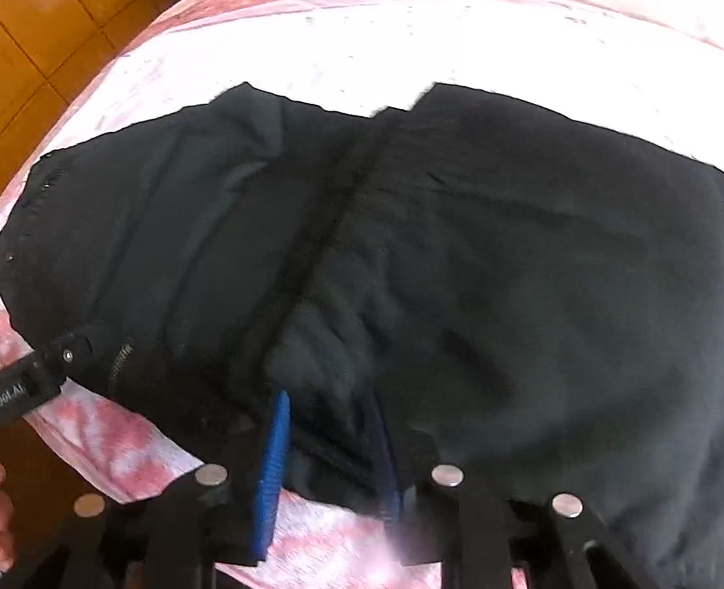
Between point column 306, row 216 and point column 457, row 206, the nearer to the camera turns out to be point column 457, row 206.
distance from point column 491, row 85 to point column 306, row 216 is roughly 20.3cm
From the viewpoint of this photo, point column 491, row 85 is 29.0cm away.
Point column 177, row 196 lies at roughly 25.1cm from the camera.
Compared with point column 248, row 385, point column 269, row 191 is farther from the lens by 6.1cm.
From where the picture was taken, point column 102, row 332 is about 16.8cm away.
Between point column 269, row 191 and point column 177, row 196, the distance is 7.1cm.
Point column 457, row 206 lies at a distance from point column 248, row 385 of about 12.6cm.
